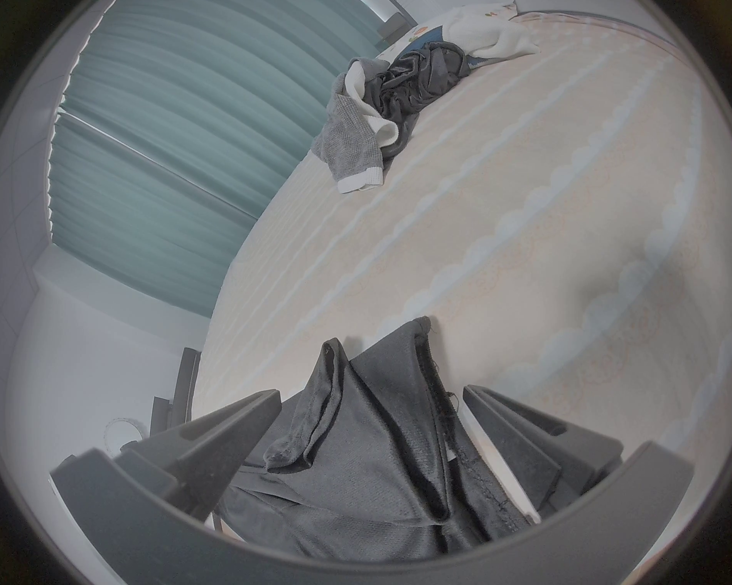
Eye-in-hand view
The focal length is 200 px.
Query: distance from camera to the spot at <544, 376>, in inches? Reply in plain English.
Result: The spot at <544, 376> appears at a camera distance of 2.8 inches.
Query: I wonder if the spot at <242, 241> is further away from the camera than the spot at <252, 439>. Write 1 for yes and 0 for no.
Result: 1
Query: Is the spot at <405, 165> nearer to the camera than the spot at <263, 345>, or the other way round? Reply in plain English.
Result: Between the spot at <405, 165> and the spot at <263, 345>, the nearer to the camera turns out to be the spot at <405, 165>.
